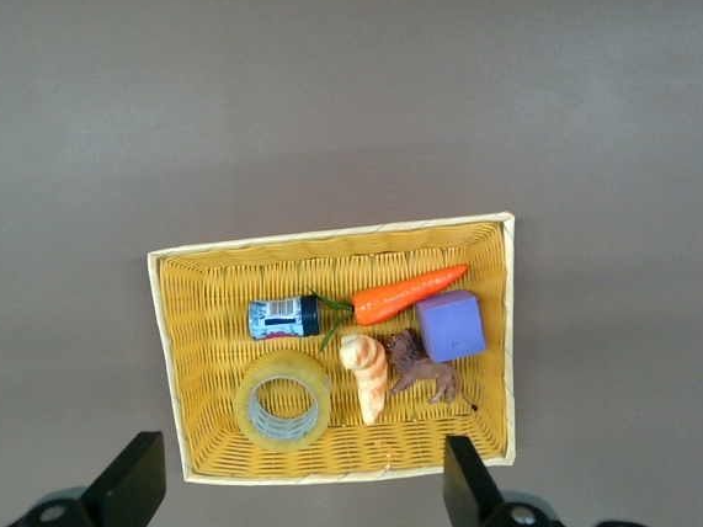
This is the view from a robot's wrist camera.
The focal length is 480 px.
If arms enter from the left and right edges of the photo and the nearer arm always does the grasp, should the left arm take the yellow basket seen at x=204, y=283?
Answer: Yes
Held at the same distance in front of a wrist camera, which would block less of the view, the yellow basket seen at x=204, y=283 or the tape?
Answer: The tape
Which side of the frame should the arm head for if it wants to touch the yellow basket seen at x=204, y=283: right or left?
Answer: Left
